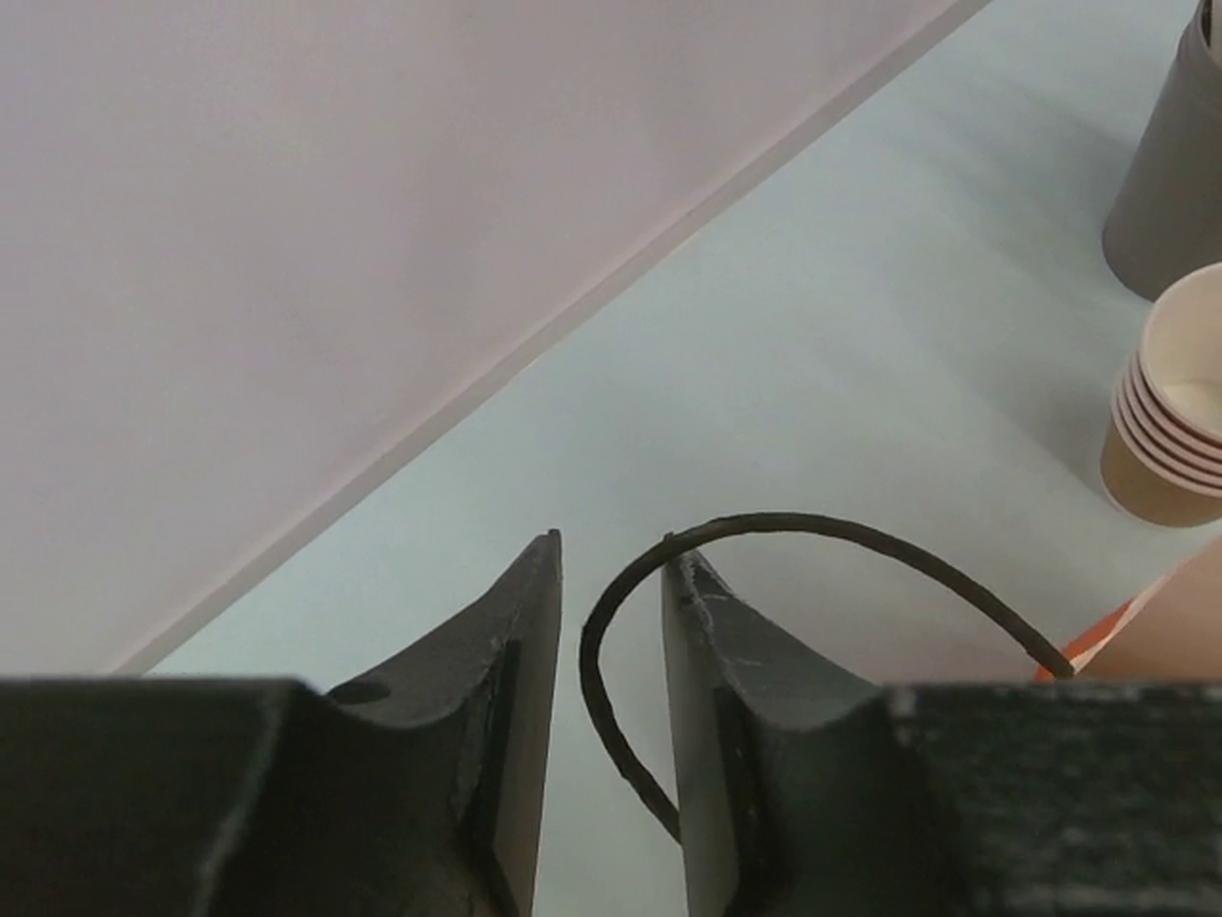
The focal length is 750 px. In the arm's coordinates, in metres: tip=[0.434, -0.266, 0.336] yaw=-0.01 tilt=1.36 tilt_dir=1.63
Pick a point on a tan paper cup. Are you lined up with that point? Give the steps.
Tan paper cup: at (1180, 339)
Spot straight below the gripper: (792, 736)
Offset right in the image ≈ 0.209 m
Offset up in the image ≈ 0.155 m
Image right, in the arm's axes = (cos(yaw), sin(yaw)) = (cos(-0.01), sin(-0.01)) = (1.000, -0.010)
Image up, in the arm's axes = (-sin(yaw), cos(yaw)) = (0.010, 1.000)
Move = offset right · image right + offset up · image up = 0.209 · (1.000, -0.010) + 0.155 · (0.010, 1.000) = (0.211, 0.153) m
Target = tip + move = (0.434, -0.266) + (0.211, 0.153) = (0.645, -0.113) m
Distance to move = √(0.211² + 0.153²) = 0.261 m
Lined up (within 0.02 m)? 0.261 ≥ 0.02, so no
